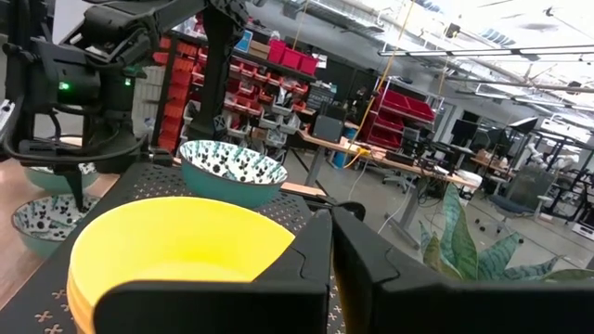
How far away from the viewer does pixel [521, 137] sit?
Options: 21.19m | 4.44m | 2.03m | 9.69m

4.44m

Let me know whether pixel [13, 189] is farther from the camera than 0.23m.
Options: Yes | No

Yes

Which one's further back, pixel [33, 72] or pixel [157, 58]?
Options: pixel [33, 72] | pixel [157, 58]

pixel [157, 58]

